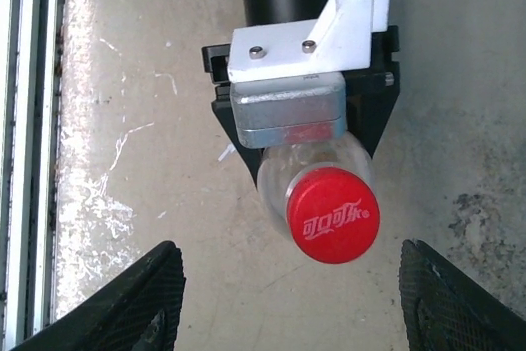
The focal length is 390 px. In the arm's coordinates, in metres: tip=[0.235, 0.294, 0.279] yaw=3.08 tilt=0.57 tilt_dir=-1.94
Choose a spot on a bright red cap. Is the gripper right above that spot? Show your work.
Bright red cap: pixel (332, 215)
Spot straight below the gripper: (237, 178)
Gap right in the picture ~ 0.018 m
Gap up in the picture ~ 0.006 m (as if seen from straight overhead; perspective puts the point's pixel below the landing spot)
Picture right, in the arm's axes = (cos(yaw), sin(yaw)) = (cos(3.08), sin(3.08)) = (-0.998, 0.062)
Picture up, in the arm's axes = (-sin(yaw), cos(yaw)) = (-0.062, -0.998)
Move = gap right * picture right + gap up * picture up = 0.018 * (-0.998, 0.062) + 0.006 * (-0.062, -0.998) = (-0.018, -0.005) m
Goal = tip + move = (0.235, 0.294) + (-0.018, -0.005) = (0.217, 0.289) m
Length of the move = sqrt((-0.018)**2 + (-0.005)**2) = 0.019 m
Lined up (within 0.02 m)? 0.019 < 0.02, so yes
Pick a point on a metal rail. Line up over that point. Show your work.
Metal rail: pixel (5, 138)
Spot straight below the gripper: (237, 178)
Gap right in the picture ~ -0.202 m
Gap up in the picture ~ 0.039 m
Picture right, in the arm's axes = (cos(yaw), sin(yaw)) = (cos(3.08), sin(3.08)) = (-0.998, 0.062)
Picture up, in the arm's axes = (-sin(yaw), cos(yaw)) = (-0.062, -0.998)
Move = gap right * picture right + gap up * picture up = -0.202 * (-0.998, 0.062) + 0.039 * (-0.062, -0.998) = (0.199, -0.051) m
Goal = tip + move = (0.235, 0.294) + (0.199, -0.051) = (0.434, 0.243) m
Length of the move = sqrt(0.199**2 + (-0.051)**2) = 0.205 m
Lined up before moving (within 0.02 m)? 0.205 >= 0.02, so no
